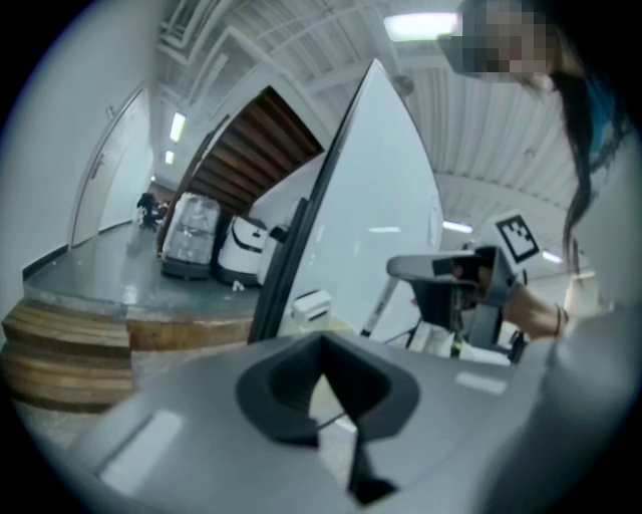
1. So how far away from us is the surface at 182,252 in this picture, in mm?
approx. 1530 mm
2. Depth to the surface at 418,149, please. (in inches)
approx. 19.5 in
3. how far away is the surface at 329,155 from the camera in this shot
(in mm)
approx. 233 mm
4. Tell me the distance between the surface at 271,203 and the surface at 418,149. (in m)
approx. 2.577 m
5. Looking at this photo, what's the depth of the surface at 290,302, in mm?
approx. 218 mm
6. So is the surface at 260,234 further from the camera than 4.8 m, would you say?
no
